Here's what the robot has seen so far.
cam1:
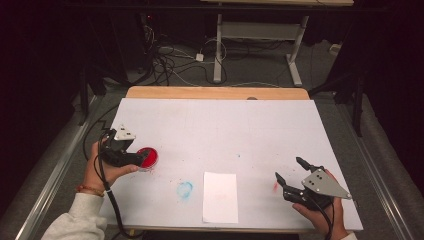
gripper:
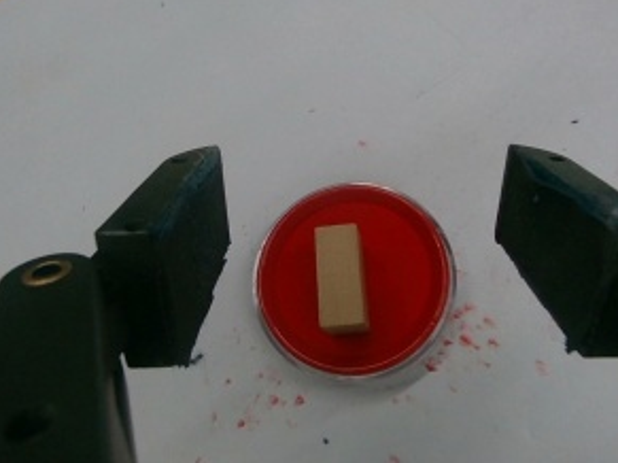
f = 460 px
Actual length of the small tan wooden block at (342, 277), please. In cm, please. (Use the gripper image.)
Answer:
About 4.0 cm
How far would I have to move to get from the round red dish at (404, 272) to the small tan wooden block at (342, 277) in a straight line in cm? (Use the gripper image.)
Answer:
About 2.6 cm
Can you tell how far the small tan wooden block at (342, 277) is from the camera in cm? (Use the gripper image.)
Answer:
About 17.2 cm
